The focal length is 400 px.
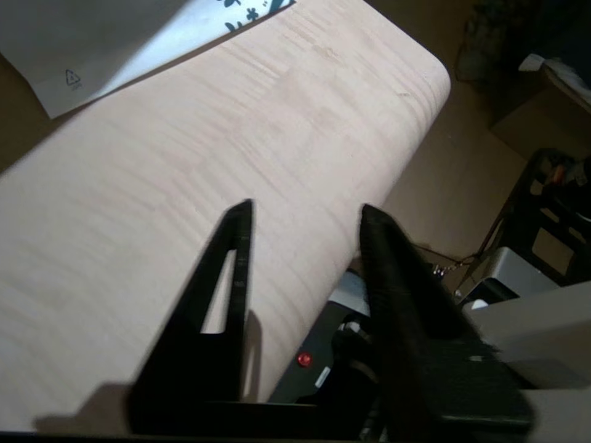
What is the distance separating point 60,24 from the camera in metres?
0.27

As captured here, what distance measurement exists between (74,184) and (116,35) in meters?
0.12

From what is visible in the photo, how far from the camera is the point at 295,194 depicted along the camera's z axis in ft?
0.96

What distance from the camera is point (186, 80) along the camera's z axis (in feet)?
0.96

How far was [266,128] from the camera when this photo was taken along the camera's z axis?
30.3 cm

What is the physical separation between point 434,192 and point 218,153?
1.16 m

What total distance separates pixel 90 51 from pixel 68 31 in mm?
21

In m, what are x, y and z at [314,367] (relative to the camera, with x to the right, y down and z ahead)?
(0.036, 0.288, 0.786)

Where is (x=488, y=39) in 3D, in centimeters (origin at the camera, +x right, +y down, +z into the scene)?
(76.3, -72.5, 163.4)

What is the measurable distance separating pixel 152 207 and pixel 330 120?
15.8 cm

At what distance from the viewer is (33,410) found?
19.5cm

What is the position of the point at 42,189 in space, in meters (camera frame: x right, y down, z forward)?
(-0.153, -0.020, 0.233)

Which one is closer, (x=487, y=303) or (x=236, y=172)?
(x=236, y=172)

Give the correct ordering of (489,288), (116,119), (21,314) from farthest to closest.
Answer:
(489,288), (116,119), (21,314)

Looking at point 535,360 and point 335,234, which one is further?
point 535,360

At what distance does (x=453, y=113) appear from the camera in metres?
1.47

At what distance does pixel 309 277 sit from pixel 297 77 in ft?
0.55

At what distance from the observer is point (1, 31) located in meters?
0.26

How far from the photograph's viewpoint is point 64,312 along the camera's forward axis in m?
0.21

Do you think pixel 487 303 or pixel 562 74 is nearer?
pixel 487 303

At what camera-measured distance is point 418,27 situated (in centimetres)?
159.6

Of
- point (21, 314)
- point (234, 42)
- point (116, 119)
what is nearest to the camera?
point (21, 314)

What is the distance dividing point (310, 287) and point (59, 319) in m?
0.15
